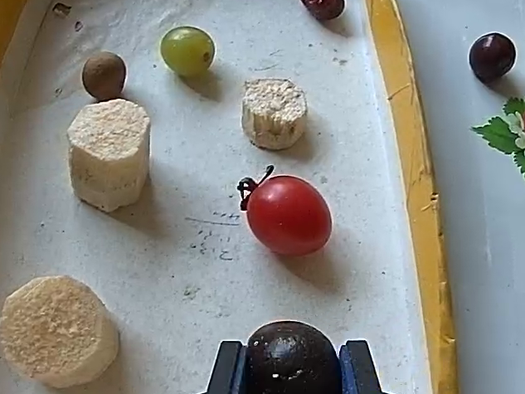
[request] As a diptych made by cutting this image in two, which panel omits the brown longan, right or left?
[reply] right
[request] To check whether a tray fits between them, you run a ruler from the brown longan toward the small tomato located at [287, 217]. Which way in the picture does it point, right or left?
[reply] right
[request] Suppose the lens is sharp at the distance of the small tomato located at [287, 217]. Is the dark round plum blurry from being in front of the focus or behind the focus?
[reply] in front of the focus
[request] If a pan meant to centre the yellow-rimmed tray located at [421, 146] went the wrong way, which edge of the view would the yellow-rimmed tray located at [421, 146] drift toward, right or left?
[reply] right
